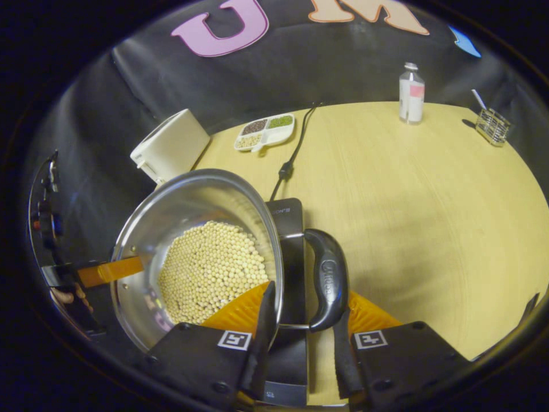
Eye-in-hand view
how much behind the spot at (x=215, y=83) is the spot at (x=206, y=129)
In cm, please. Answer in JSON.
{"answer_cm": 15.3}

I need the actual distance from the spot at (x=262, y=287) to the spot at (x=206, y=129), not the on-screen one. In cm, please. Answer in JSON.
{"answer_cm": 70.7}

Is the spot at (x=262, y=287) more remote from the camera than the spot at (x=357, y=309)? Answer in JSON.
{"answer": true}

